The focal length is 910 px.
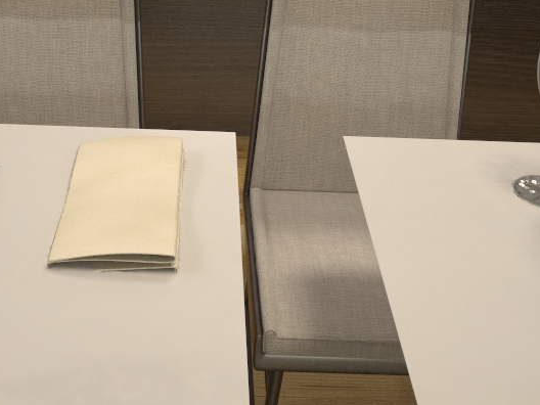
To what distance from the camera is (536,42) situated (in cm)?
280

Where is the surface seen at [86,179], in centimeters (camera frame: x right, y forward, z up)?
(-23, 113, 3)

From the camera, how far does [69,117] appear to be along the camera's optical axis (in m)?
1.65

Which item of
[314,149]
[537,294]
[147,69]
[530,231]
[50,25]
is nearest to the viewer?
[537,294]

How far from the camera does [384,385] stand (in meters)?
1.99

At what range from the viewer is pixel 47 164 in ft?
3.85

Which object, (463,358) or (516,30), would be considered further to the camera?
(516,30)

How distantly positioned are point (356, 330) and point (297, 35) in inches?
21.6

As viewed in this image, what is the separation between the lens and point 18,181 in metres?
1.13

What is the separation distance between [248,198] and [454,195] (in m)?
0.63

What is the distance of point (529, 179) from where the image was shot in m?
1.22

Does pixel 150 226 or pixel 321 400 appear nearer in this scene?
pixel 150 226

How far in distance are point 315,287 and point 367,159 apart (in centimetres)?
30

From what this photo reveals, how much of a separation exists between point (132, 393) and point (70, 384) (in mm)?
59

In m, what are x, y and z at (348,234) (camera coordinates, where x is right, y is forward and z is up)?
(0.14, 1.61, -0.05)

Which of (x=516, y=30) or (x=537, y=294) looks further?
(x=516, y=30)

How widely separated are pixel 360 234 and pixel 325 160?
183 mm

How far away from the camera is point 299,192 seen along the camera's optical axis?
5.74ft

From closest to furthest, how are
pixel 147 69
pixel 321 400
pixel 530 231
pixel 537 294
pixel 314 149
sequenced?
1. pixel 537 294
2. pixel 530 231
3. pixel 314 149
4. pixel 321 400
5. pixel 147 69

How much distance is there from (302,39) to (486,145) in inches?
17.8

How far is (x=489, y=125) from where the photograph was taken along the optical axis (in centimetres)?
294

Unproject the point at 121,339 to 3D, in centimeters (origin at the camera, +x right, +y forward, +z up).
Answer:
(-15, 90, -13)

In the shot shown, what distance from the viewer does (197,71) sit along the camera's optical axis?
2.78 metres
